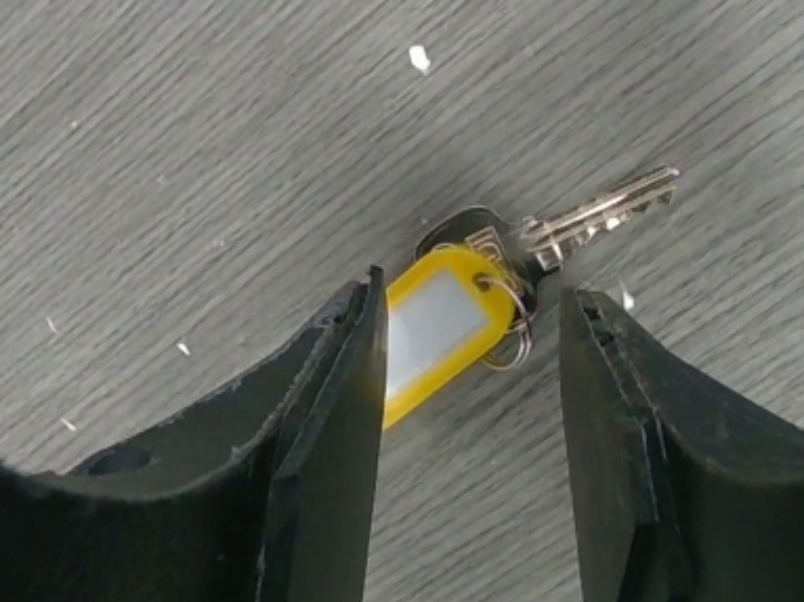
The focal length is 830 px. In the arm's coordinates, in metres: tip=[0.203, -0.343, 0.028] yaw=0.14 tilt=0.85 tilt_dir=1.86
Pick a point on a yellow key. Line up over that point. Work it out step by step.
Yellow key: pixel (454, 311)
Going straight down, the gripper lands at: (480, 307)
Gap right in the picture ≈ -0.005 m
Gap up in the picture ≈ -0.001 m
Picture right, in the arm's axes = (cos(yaw), sin(yaw)) = (cos(0.14), sin(0.14)) = (0.990, 0.140)
Picture up, in the arm's axes = (-sin(yaw), cos(yaw)) = (-0.140, 0.990)
Move = gap right × picture right + gap up × picture up = -0.005 × (0.990, 0.140) + (-0.001) × (-0.140, 0.990) = (-0.005, -0.002) m
Goal = tip + move = (0.203, -0.343) + (-0.005, -0.002) = (0.198, -0.345) m
Distance to move = √((-0.005)² + (-0.002)²) = 0.005 m
Lined up before moving (within 0.02 m)? 0.005 < 0.02, so yes
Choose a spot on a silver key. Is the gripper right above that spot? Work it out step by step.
Silver key: pixel (551, 238)
Going straight down, the gripper lands at: (480, 307)
Gap right in the picture ≈ 0.012 m
Gap up in the picture ≈ 0.012 m
Picture right, in the arm's axes = (cos(yaw), sin(yaw)) = (cos(0.14), sin(0.14)) = (0.990, 0.140)
Picture up, in the arm's axes = (-sin(yaw), cos(yaw)) = (-0.140, 0.990)
Move = gap right × picture right + gap up × picture up = 0.012 × (0.990, 0.140) + 0.012 × (-0.140, 0.990) = (0.010, 0.014) m
Goal = tip + move = (0.203, -0.343) + (0.010, 0.014) = (0.213, -0.329) m
Distance to move = √(0.010² + 0.014²) = 0.017 m
Lined up (within 0.02 m)? 0.017 < 0.02, so yes
